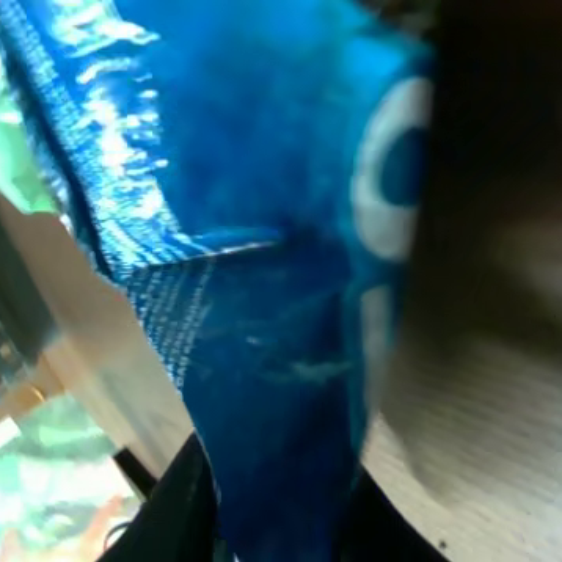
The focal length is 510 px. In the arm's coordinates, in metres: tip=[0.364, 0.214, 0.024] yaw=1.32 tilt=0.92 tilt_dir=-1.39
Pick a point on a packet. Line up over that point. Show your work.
Packet: at (253, 283)
Where the gripper would land: (375, 366)
Offset right in the image ≈ -0.007 m
Offset up in the image ≈ 0.039 m
Image right, in the arm's axes = (cos(yaw), sin(yaw)) = (cos(1.32), sin(1.32)) = (0.248, 0.969)
Image up, in the arm's axes = (-sin(yaw), cos(yaw)) = (-0.969, 0.248)
Move = offset right × image right + offset up × image up = -0.007 × (0.248, 0.969) + 0.039 × (-0.969, 0.248) = (-0.040, 0.003) m
New position = tip + move = (0.364, 0.214) + (-0.040, 0.003) = (0.324, 0.217) m
Distance to move = √((-0.040)² + 0.003²) = 0.040 m
Lined up already (within 0.02 m)? 0.040 ≥ 0.02, so no
